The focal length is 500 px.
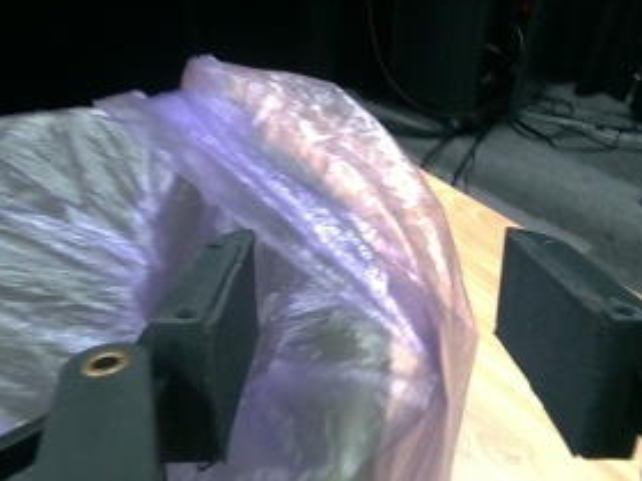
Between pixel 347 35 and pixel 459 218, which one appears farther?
pixel 347 35

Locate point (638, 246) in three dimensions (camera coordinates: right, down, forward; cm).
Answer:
(86.7, 1.6, 133.1)

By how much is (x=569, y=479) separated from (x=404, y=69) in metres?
1.49

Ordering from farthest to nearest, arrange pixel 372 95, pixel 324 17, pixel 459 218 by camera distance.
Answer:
pixel 372 95
pixel 324 17
pixel 459 218

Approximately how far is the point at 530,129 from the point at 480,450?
5.521 ft

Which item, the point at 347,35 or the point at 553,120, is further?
the point at 553,120

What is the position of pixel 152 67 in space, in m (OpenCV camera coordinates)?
(-0.492, -0.507, 1.454)

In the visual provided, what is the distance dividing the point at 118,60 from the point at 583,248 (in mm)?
1379

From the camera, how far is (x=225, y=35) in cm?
157.0

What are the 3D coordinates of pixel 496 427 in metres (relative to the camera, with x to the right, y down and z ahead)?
(0.109, 0.116, 0.310)

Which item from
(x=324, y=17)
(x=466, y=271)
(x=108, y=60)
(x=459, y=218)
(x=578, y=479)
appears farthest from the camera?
(x=324, y=17)

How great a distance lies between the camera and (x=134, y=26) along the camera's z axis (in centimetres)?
136.8

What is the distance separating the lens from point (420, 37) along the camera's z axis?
4.984 feet

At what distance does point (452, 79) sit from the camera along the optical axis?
5.151 feet

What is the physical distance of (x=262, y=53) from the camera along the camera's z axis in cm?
168.0

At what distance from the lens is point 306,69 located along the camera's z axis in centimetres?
168.8

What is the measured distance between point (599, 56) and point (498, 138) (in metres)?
0.57

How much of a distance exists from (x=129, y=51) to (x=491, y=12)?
1056 millimetres

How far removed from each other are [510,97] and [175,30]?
3.593 feet

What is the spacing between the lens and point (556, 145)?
66.79 inches

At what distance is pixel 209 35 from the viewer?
153.6 cm

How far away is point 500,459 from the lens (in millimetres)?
295

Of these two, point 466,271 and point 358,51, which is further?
point 358,51
